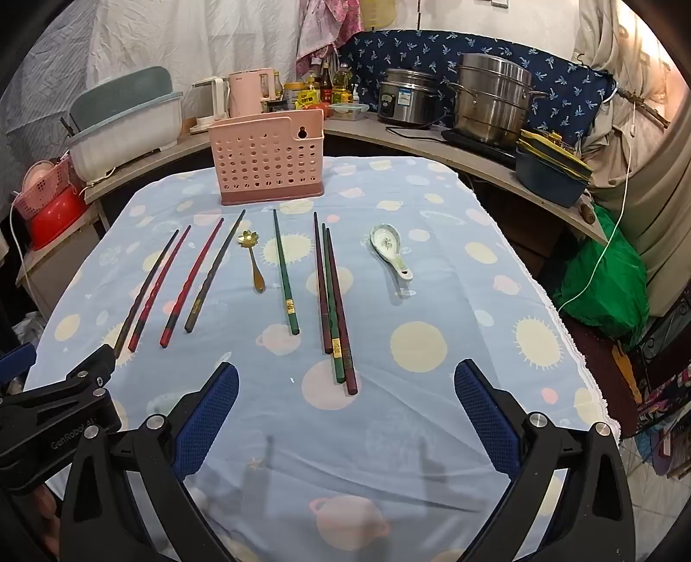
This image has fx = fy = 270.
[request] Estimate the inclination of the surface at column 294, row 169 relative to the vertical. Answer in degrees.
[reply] 4 deg
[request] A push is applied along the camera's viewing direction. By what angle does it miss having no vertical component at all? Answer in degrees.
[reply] 43 deg
